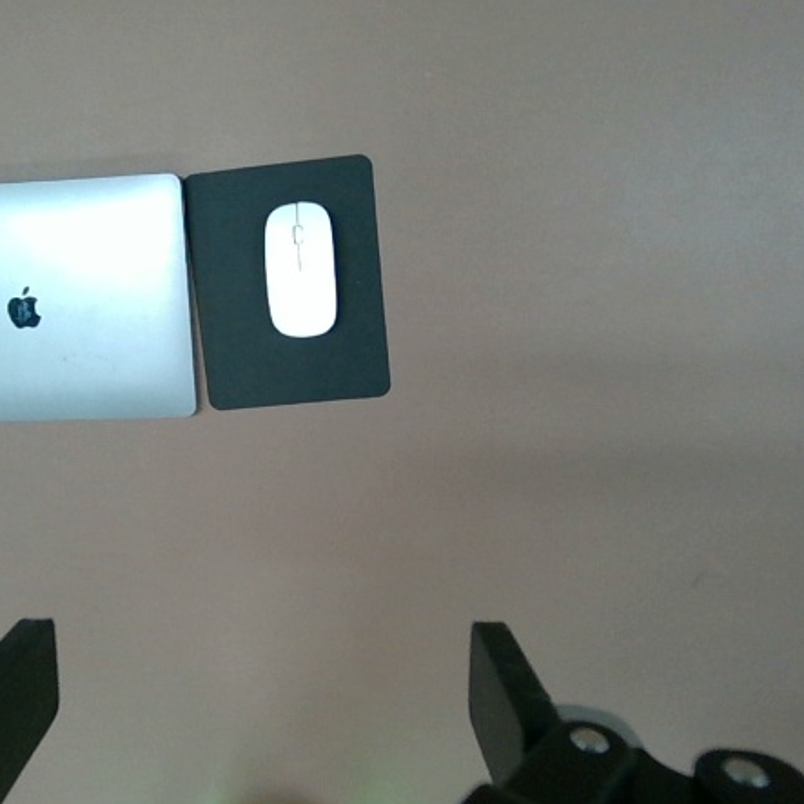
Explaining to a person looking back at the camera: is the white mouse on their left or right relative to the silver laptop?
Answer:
left
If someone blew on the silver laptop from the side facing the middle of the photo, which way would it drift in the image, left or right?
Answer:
left
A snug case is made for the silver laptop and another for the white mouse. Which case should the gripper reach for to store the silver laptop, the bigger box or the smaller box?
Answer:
the bigger box
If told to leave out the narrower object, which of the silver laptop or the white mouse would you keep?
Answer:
the silver laptop
